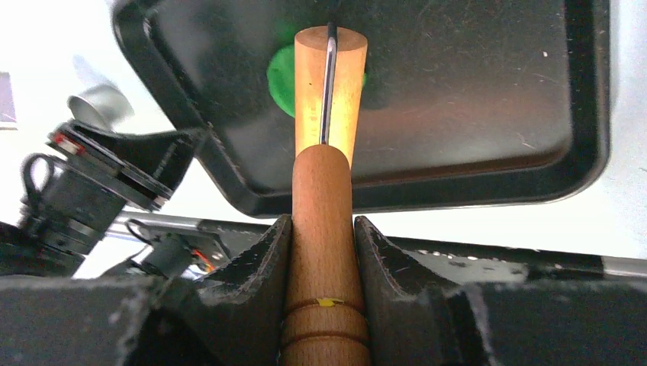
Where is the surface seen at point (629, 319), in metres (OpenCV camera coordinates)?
(0.029, 0.013, 0.031)

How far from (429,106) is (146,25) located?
264 millimetres

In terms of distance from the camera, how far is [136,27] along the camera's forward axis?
1.000 feet

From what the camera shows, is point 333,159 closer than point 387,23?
Yes

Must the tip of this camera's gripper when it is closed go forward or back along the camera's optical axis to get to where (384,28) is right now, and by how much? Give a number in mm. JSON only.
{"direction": "forward", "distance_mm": 70}

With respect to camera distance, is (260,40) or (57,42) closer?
(260,40)

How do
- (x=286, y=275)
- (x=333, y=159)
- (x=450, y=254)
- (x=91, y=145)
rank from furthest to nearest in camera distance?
(x=450, y=254)
(x=91, y=145)
(x=333, y=159)
(x=286, y=275)

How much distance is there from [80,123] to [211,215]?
0.770 ft

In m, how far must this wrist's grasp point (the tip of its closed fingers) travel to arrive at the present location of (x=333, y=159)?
0.029

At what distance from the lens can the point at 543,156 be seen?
22.8 centimetres

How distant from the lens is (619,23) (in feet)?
0.560

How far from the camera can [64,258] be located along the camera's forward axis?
0.837 feet

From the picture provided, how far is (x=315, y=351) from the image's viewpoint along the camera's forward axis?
92 mm

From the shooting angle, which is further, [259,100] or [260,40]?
[259,100]

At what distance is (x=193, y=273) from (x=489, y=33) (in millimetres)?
548

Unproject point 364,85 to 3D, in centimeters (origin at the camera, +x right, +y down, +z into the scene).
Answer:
(2.9, -7.5, 25.0)

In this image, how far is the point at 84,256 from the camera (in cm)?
27.1

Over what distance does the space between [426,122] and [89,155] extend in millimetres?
266

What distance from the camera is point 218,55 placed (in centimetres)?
28.8

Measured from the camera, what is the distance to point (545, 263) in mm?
282

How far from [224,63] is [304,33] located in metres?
0.136

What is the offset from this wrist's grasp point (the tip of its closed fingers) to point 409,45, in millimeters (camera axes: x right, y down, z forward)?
(56, -111, 70)

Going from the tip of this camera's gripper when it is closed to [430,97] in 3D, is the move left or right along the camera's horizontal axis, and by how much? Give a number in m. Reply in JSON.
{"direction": "right", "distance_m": 0.076}

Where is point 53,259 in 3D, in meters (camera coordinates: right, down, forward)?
(-0.209, 0.058, 0.248)

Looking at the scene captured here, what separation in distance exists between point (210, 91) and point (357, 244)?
25.8cm

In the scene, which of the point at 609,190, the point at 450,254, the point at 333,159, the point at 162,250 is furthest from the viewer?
the point at 162,250

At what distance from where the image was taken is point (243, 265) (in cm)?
9.0
